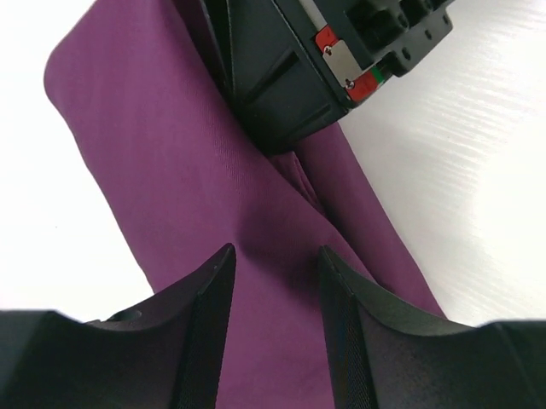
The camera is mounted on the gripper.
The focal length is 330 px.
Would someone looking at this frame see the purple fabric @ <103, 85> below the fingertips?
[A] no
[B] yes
A

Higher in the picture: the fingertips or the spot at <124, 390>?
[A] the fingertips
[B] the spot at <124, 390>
A

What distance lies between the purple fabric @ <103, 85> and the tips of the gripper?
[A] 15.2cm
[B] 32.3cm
A

